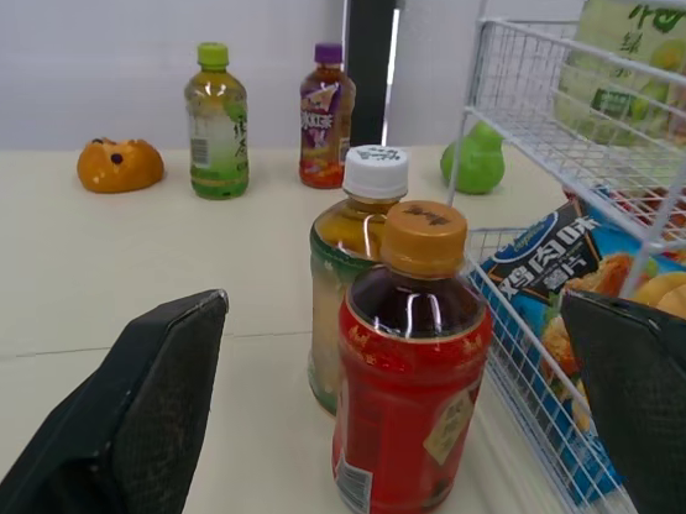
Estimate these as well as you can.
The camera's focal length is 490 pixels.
How far back from the lens is pixel (x=226, y=176)?
1) 102.4 centimetres
2) 51.9 centimetres
Answer:
2
Straight-line distance, pixel (x=373, y=209) to pixel (x=649, y=501)?
1) 8.3 centimetres
2) 17.5 centimetres
Answer:
2
Find the distance between pixel (x=424, y=459) and the camera.
1) 95.7 centimetres
2) 44.1 centimetres
3) 20.3 centimetres
Answer:
3
Pixel (x=408, y=100) is it farther from camera than pixel (x=649, y=501)?
1) Yes
2) No
Answer:
1
What distance separates pixel (x=373, y=209) from the camera?
1) 10.9 centimetres
2) 23.4 centimetres
3) 108.0 centimetres
4) 50.2 centimetres
Answer:
2
Check which of pixel (x=129, y=342) and pixel (x=265, y=493) is farther from the camera.
1) pixel (x=265, y=493)
2) pixel (x=129, y=342)
Answer:
1
Measure how far pixel (x=408, y=100) and pixel (x=265, y=493) are from each other.
1) 72.3 centimetres
2) 281.6 centimetres
3) 179.0 centimetres
4) 113.7 centimetres
Answer:
1
